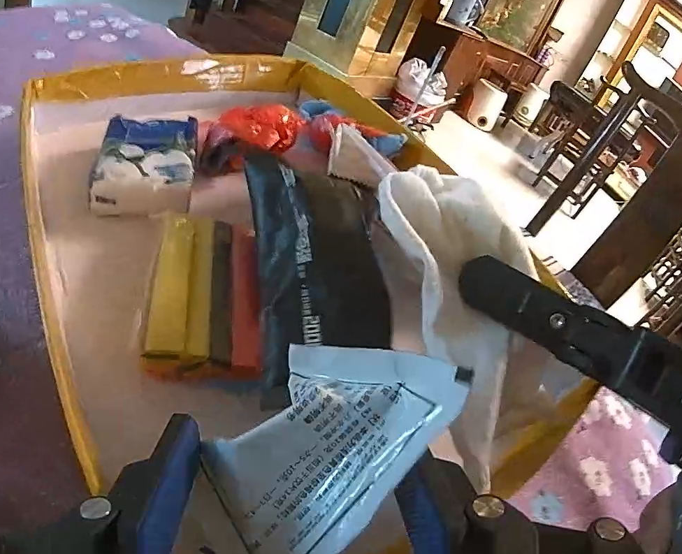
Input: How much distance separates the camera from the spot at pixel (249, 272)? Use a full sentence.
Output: The picture puts the spot at pixel (249, 272) at a depth of 17.7 cm.
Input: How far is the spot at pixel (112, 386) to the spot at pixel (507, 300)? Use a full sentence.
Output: Taking depth into account, the spot at pixel (112, 386) and the spot at pixel (507, 300) are 14.1 cm apart.
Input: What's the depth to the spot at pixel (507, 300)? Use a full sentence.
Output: The camera depth at the spot at pixel (507, 300) is 12.8 cm.
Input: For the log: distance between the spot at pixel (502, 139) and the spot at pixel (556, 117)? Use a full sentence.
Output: As the crow flies, the spot at pixel (502, 139) to the spot at pixel (556, 117) is 63.5 cm.
